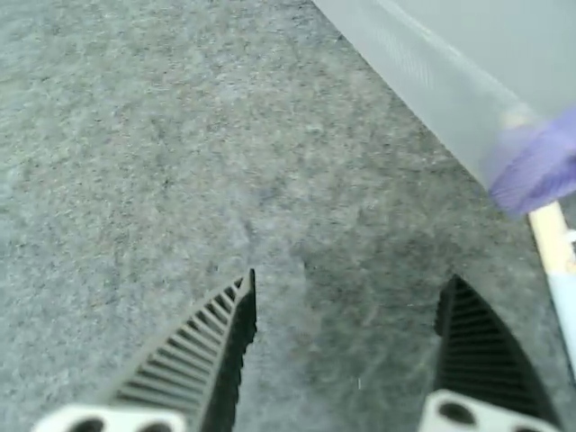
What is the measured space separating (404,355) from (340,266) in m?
0.045

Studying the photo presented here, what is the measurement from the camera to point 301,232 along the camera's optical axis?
0.619 feet

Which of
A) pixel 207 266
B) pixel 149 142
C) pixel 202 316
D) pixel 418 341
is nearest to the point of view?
pixel 202 316

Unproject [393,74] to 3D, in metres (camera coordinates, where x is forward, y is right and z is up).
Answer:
(0.216, 0.057, 0.075)

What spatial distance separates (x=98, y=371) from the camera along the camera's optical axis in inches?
6.97

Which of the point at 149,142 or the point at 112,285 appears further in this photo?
the point at 149,142

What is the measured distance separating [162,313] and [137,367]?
0.324 feet

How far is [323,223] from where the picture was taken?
189mm

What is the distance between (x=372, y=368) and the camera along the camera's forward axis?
0.166 m

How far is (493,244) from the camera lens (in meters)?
0.179

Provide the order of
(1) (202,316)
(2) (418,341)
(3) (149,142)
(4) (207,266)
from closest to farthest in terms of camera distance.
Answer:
(1) (202,316)
(2) (418,341)
(4) (207,266)
(3) (149,142)

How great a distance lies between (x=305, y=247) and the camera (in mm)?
186

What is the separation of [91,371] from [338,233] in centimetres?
12.4

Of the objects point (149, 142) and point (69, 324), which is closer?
point (69, 324)

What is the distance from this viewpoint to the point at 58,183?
21.1 cm

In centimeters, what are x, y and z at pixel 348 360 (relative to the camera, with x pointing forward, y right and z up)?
(16.8, 2.6, -5.9)

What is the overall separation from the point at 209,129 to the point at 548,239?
0.165 metres

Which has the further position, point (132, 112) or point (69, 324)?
point (132, 112)

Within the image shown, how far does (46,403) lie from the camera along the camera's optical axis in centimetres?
17.4

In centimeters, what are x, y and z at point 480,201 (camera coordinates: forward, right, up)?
(18.7, 8.9, 0.7)

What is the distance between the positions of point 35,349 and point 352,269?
14.7cm

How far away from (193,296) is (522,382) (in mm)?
136

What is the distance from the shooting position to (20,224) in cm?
20.5
